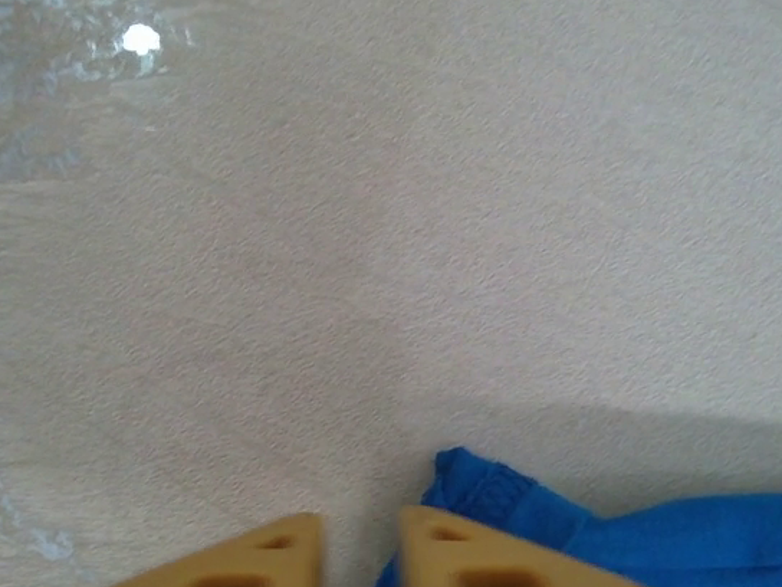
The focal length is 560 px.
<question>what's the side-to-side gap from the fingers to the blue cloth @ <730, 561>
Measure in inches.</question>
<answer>right by 2.6</answer>
